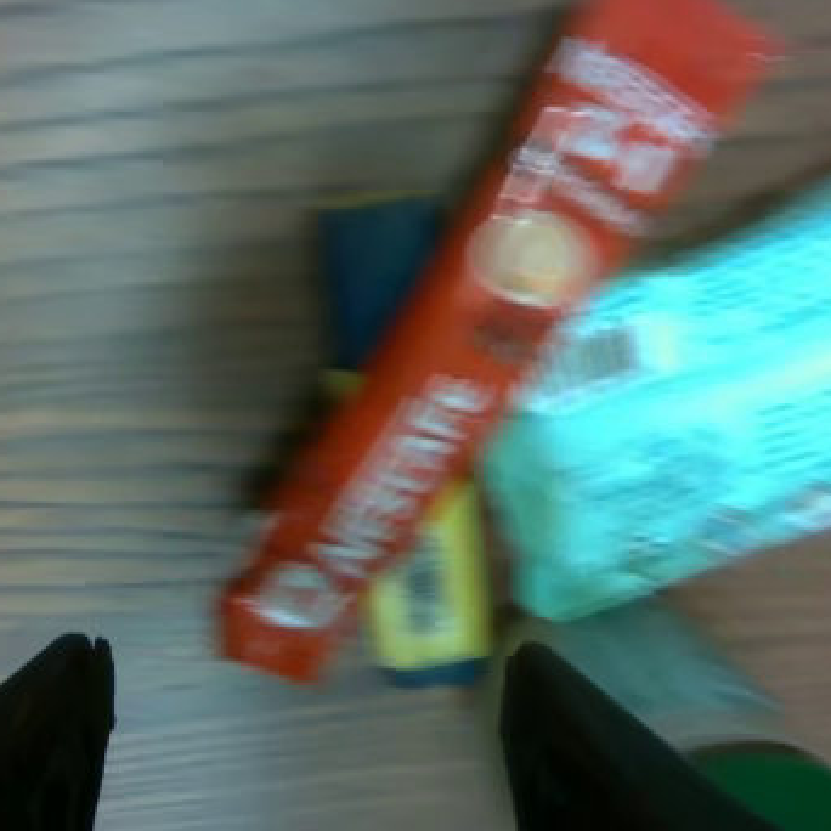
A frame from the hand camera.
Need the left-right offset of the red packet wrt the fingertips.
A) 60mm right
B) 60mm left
A
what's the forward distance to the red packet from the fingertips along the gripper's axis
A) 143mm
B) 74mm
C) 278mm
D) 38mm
B
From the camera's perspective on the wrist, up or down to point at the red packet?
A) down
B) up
B
